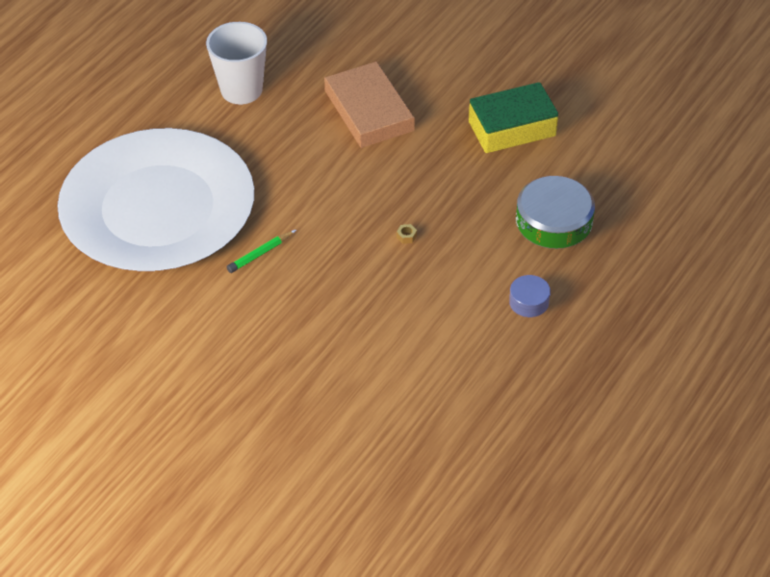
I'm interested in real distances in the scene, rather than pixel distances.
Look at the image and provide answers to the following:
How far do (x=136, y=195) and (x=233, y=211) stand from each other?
11.8 cm

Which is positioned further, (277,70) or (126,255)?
(277,70)

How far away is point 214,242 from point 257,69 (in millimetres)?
244

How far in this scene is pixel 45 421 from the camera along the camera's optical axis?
1606 mm

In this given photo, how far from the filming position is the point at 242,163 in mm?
1813

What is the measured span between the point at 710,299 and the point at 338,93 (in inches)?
19.76

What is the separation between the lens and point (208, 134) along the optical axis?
1.87 m

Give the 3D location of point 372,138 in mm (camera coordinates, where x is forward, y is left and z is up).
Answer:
(1848, 14, 174)

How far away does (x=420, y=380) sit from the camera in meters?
1.64

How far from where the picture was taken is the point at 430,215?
1782mm

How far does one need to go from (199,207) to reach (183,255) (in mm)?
81

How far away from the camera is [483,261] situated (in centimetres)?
173.8

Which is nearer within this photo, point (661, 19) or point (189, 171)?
point (189, 171)

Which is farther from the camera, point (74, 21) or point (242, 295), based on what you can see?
point (74, 21)

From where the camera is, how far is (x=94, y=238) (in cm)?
175.0

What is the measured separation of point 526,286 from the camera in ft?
5.54

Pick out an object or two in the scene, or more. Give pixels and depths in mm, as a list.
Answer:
- pencil (258, 252): 1738 mm
- sponge (513, 117): 1828 mm

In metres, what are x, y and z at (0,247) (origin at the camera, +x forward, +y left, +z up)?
(1.758, 0.424, 0.045)
